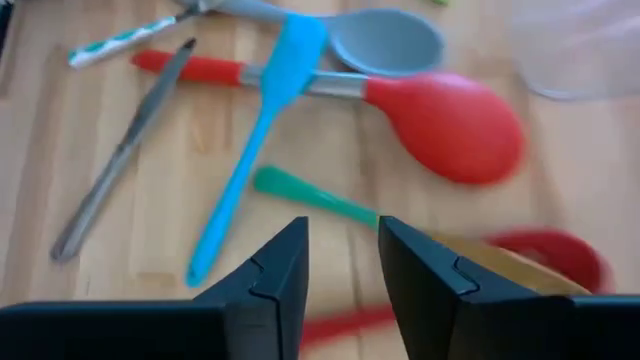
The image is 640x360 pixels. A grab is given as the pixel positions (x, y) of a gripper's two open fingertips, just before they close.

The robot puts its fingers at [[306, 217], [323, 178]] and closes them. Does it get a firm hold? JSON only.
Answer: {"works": true}

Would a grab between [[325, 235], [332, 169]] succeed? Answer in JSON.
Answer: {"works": true}

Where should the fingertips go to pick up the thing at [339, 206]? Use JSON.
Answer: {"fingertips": [[304, 221], [321, 171]]}

